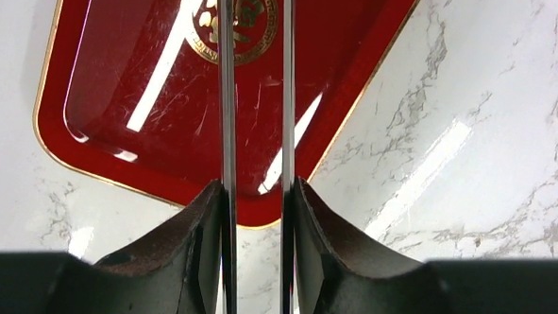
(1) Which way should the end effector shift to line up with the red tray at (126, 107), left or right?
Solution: left
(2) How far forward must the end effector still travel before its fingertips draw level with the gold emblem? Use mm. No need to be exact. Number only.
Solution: 109
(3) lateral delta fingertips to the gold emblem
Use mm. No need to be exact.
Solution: 2 left
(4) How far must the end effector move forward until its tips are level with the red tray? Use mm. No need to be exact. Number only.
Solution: 82
